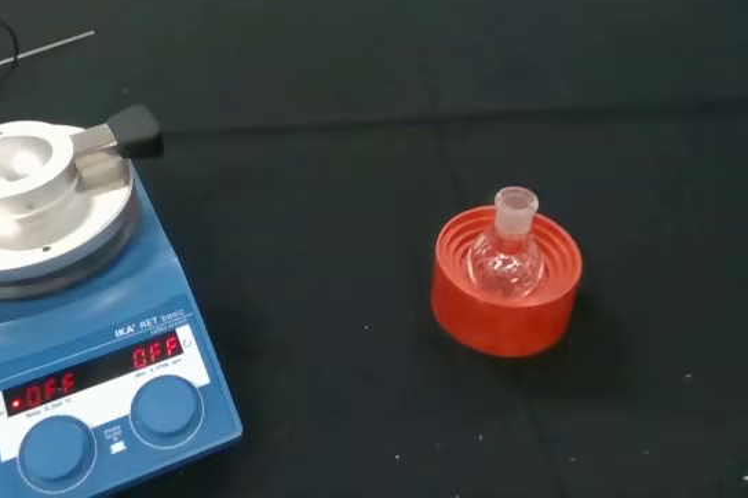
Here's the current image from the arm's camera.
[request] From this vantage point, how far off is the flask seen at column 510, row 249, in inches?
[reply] About 21.7 inches from the camera.
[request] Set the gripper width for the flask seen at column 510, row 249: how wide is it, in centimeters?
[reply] That'd be about 4.1 centimeters.
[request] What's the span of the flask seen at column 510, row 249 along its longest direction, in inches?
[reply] My estimate is 3.1 inches.
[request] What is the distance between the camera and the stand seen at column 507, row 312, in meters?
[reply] The camera is 0.531 meters from the stand seen at column 507, row 312.
